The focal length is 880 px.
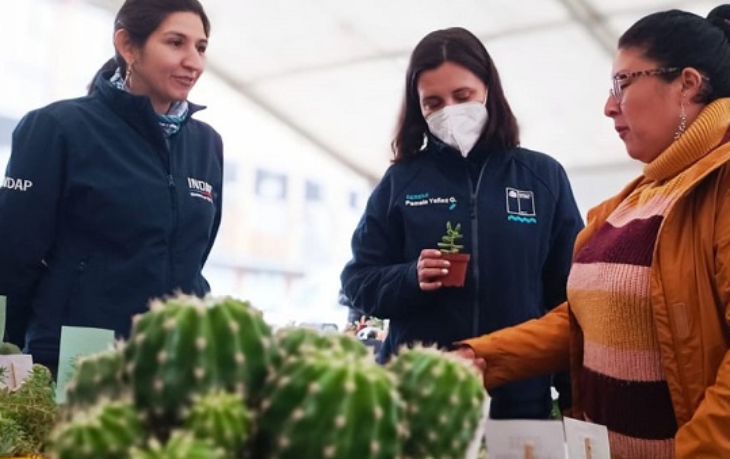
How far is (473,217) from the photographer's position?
2.25 meters

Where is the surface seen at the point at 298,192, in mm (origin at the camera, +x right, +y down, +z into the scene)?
(-652, -358, 8624)

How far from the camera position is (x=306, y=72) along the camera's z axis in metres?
8.06

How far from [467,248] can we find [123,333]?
2.94ft

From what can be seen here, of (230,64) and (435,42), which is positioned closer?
(435,42)

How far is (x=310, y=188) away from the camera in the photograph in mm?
8719

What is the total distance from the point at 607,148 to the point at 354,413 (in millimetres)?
7244

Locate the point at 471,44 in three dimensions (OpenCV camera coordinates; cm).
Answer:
(28, -48, 230)

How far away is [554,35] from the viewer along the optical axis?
6.74m

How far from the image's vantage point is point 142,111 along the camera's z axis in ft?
7.56

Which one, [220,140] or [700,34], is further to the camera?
[220,140]

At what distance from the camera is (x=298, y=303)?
27.7 feet

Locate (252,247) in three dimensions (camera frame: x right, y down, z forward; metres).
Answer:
(-1.03, 0.16, 8.05)

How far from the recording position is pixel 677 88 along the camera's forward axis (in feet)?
5.73

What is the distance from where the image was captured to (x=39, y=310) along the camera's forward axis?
2212 mm

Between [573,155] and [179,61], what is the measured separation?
5869 millimetres

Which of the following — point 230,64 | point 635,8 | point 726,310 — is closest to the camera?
point 726,310

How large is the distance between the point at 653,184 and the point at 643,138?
0.42 ft

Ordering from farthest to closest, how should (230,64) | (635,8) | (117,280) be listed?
1. (230,64)
2. (635,8)
3. (117,280)

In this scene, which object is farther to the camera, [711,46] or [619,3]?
[619,3]

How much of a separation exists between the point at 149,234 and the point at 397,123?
2.47 ft

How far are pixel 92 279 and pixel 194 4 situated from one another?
2.61ft

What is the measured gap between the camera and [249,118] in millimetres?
8347
